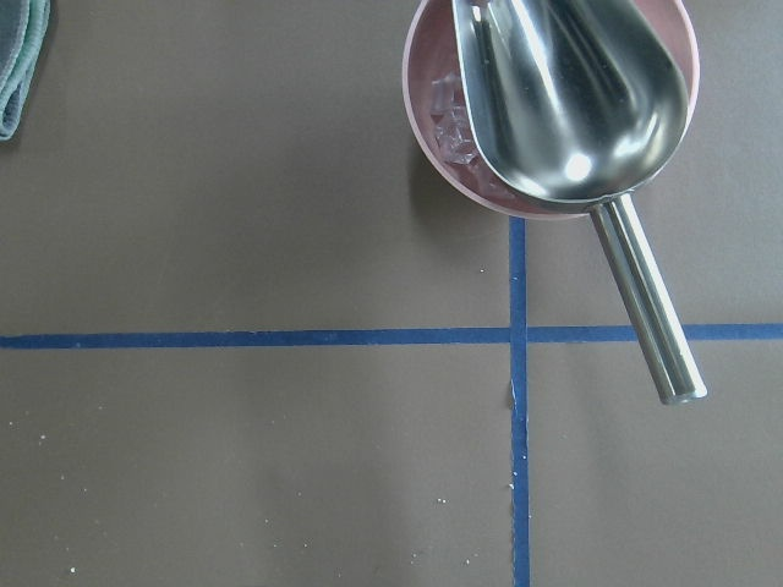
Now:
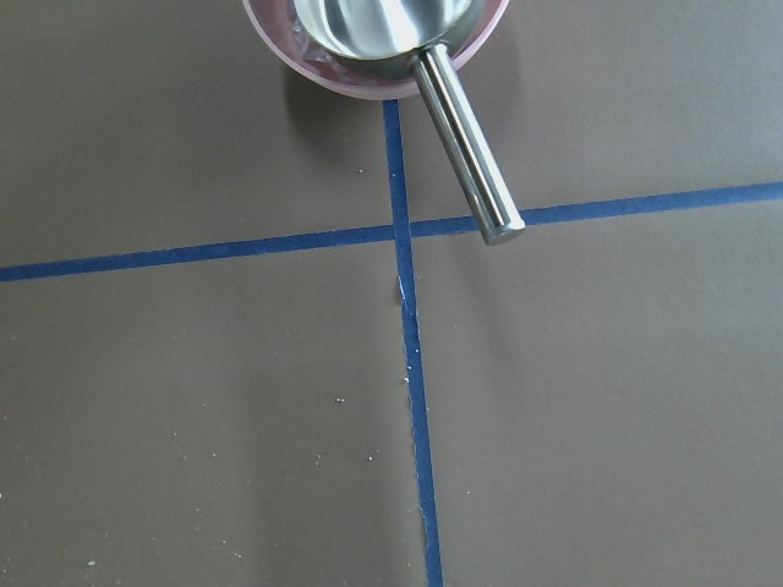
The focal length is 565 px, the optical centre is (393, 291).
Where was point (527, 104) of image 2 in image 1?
[656, 220]
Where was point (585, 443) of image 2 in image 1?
[685, 562]
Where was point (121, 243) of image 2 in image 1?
[224, 321]
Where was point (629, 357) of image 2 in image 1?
[735, 481]
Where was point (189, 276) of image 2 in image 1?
[293, 361]
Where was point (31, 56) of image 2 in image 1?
[140, 115]
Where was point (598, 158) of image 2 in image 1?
[723, 281]
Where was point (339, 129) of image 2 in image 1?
[462, 225]
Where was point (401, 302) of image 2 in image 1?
[512, 407]
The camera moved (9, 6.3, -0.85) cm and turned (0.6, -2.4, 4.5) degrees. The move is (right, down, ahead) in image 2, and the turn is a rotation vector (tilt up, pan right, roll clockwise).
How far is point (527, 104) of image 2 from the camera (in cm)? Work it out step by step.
Match in image 1: (656, 220)
Lens distortion: small
Without the rotation = (656, 220) rotated by (-0.6, 2.4, -4.5) degrees = (679, 203)
Parallax in x = 679 - 527 = 152 px
Pixels from centre = 679 - 393 = 286 px
Depth = (focal length * move right - pixels from centre * move ahead) / parallax = (565 * 9 - 286 * (-0.85)) / 152 = (5085 - (-243.1)) / 152 = 5328.1 / 152 = 35.1 cm
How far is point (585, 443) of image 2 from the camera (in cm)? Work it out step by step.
Match in image 1: (685, 562)
Lens distortion: small
Without the rotation = (685, 562) rotated by (-0.6, 2.4, -4.5) degrees = (739, 550)
Parallax in x = 739 - 585 = 154 px
Pixels from centre = 739 - 393 = 346 px
Depth = (focal length * move right - pixels from centre * move ahead) / parallax = (565 * 9 - 346 * (-0.85)) / 154 = (5085 - (-294.1)) / 154 = 5379.1 / 154 = 34.9 cm
